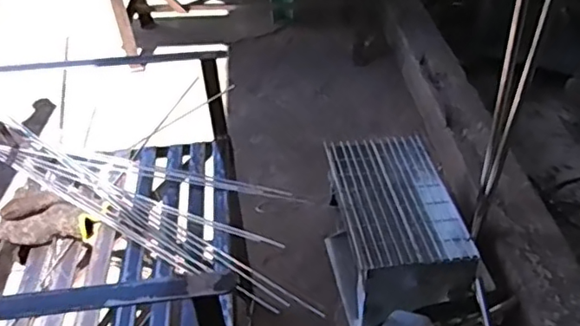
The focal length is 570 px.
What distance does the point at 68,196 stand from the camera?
2.625ft

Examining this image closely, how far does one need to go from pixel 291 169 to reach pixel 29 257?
84.9 centimetres

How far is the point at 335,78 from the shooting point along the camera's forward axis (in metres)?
1.861

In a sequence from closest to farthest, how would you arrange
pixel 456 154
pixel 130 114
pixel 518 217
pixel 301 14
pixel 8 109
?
pixel 518 217
pixel 456 154
pixel 8 109
pixel 130 114
pixel 301 14

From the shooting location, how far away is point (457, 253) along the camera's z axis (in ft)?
3.524

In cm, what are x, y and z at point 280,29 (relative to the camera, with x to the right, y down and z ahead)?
(-3.6, -51.7, 218.8)

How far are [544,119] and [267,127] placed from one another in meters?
1.160

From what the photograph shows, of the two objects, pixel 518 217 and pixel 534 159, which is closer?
pixel 518 217

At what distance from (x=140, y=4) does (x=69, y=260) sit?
1.533 meters

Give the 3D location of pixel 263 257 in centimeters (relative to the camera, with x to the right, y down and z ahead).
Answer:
(-5.6, 20.9, 127.1)

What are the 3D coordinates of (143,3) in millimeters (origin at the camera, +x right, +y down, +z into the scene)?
(-520, -568, 2060)

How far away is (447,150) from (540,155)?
2.398 feet

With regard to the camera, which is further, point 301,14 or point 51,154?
point 301,14

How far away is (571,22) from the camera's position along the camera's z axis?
2119 millimetres

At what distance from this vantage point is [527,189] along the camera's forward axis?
1273 millimetres

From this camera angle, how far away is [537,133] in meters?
2.066

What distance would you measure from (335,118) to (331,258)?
56.7 cm

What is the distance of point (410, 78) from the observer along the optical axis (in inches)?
68.64

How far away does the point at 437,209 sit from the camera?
1.174 meters

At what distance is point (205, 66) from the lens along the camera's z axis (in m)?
0.838

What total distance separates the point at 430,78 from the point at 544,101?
0.829 m

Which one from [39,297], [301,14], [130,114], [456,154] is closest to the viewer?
[39,297]

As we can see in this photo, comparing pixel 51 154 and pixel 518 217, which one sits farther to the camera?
pixel 518 217
